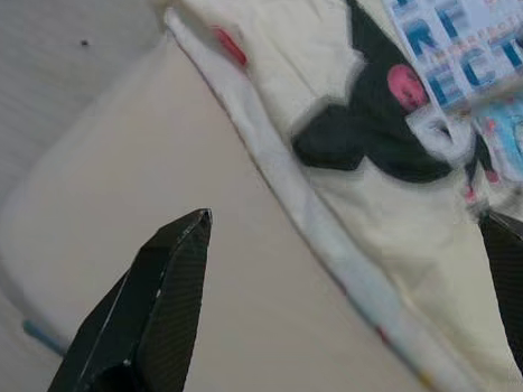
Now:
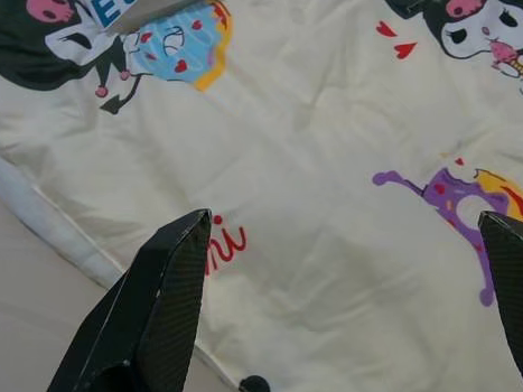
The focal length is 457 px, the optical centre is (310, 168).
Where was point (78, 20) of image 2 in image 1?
[428, 100]
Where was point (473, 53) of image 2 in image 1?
out of view
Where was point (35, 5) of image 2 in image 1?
[394, 81]
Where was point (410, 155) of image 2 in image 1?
out of view
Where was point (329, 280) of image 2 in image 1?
out of view
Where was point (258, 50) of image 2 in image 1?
out of view
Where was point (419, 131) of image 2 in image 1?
out of view
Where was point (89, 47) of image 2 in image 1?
[450, 137]
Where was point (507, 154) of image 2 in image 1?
out of view
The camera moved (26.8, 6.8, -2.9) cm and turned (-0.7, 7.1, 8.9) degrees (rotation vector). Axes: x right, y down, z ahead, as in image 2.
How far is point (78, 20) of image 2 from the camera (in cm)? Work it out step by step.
Same point in image 1: (428, 100)
Lens distortion: small
Corrected for the turn = (428, 100) rotated by (0.7, -7.1, -8.9) degrees = (358, 83)
Parallax in x = 358 - 78 = 280 px
Pixels from centre = 358 - 310 = 48 px
Depth = (focal length * move right - pixels from centre * move ahead) / parallax = (457 * 26.8 - 48 * (-2.9)) / 280 = (12247.6 - (-139.2)) / 280 = 12386.8 / 280 = 44.2 cm
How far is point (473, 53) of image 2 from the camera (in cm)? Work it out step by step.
Same point in image 1: out of view, so can't triangulate
Depth by eye ≈ 44.2 cm
